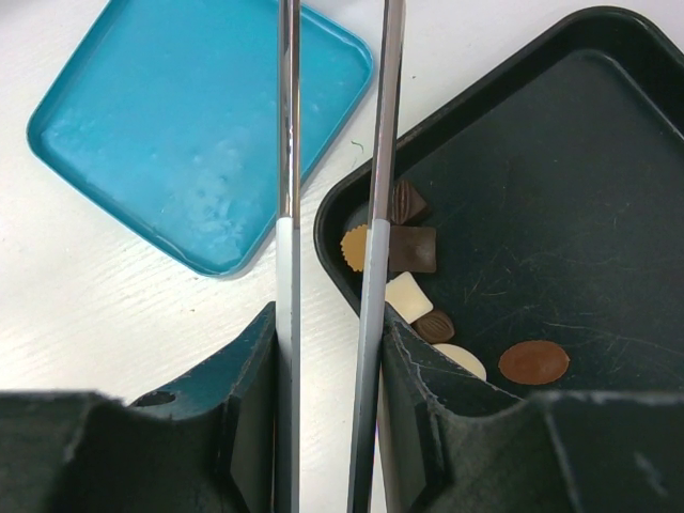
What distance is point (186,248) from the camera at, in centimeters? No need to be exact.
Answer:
30
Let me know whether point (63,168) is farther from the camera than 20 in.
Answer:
No
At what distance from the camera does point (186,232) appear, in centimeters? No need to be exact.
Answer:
30
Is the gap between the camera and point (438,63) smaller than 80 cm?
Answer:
Yes
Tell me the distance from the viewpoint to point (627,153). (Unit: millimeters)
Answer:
287
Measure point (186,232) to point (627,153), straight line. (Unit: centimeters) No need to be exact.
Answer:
28
